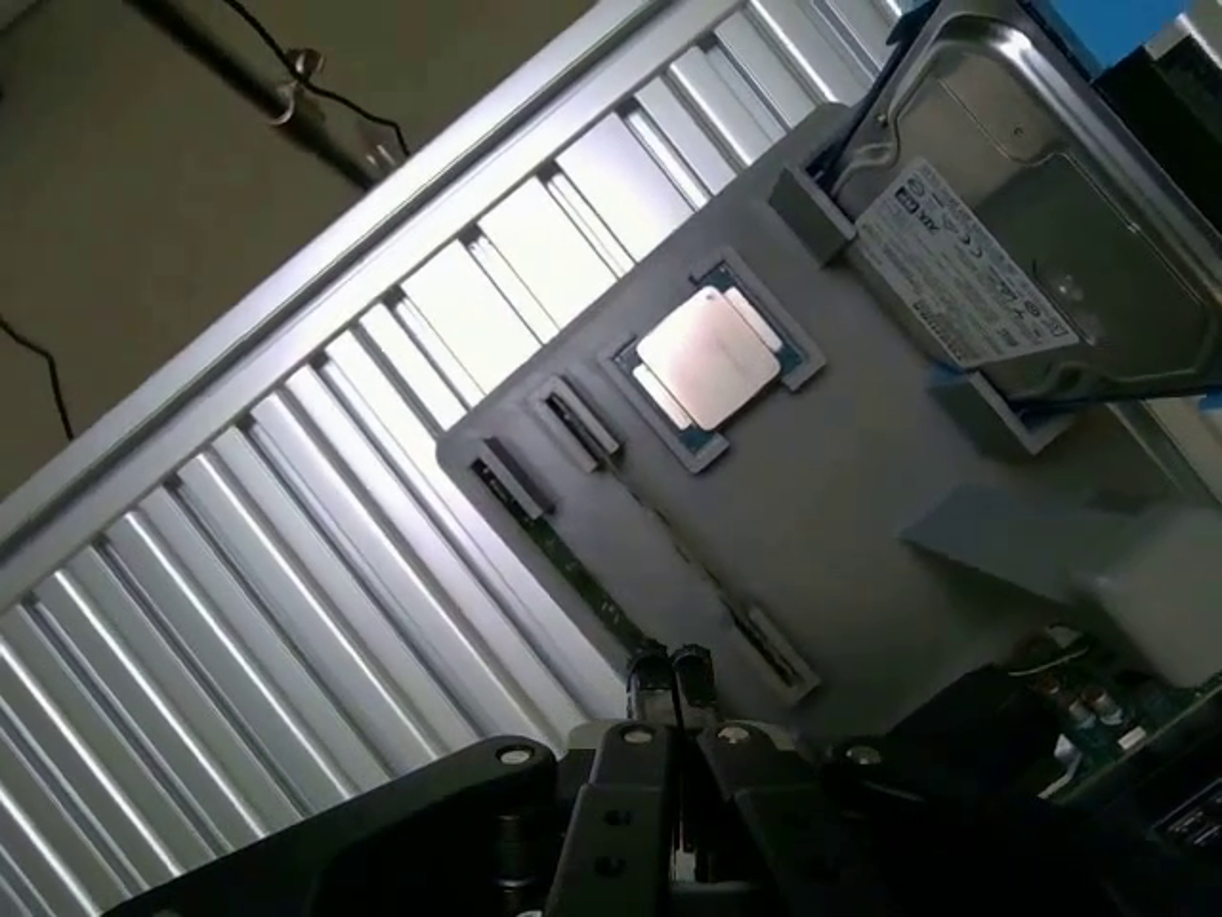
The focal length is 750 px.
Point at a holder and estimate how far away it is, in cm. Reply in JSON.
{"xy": [860, 518], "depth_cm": 28.2}
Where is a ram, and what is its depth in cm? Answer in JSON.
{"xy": [577, 574], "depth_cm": 27.7}
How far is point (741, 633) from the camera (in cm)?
27.0
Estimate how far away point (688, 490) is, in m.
0.286
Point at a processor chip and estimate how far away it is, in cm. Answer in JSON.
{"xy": [707, 356], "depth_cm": 27.1}
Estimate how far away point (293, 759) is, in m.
0.307
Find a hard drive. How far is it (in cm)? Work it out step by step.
Pixel: (993, 251)
Endpoints: (886, 74), (1158, 394)
Span in pixels = sqrt((1158 - 886)^2 + (394 - 74)^2) = 420 px
Physical span: about 10.0 cm
Distance = focal length * physical span / span in pixels = 750 * 10.0 / 420 = 17.9 cm
